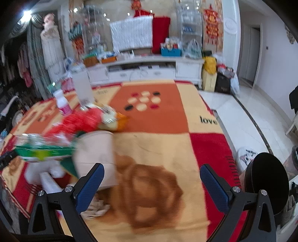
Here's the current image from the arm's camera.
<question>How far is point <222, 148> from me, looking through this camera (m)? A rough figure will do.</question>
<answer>~0.22 meters</answer>
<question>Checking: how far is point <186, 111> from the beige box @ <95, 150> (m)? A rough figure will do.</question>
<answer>~0.27 meters</answer>
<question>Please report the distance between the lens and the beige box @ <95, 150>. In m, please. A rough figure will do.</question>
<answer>~0.16 meters</answer>
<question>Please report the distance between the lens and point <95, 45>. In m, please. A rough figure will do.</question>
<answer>~1.47 meters</answer>
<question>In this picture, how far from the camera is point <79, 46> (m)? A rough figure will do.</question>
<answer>~1.49 meters</answer>
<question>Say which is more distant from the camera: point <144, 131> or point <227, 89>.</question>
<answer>Point <227, 89></answer>
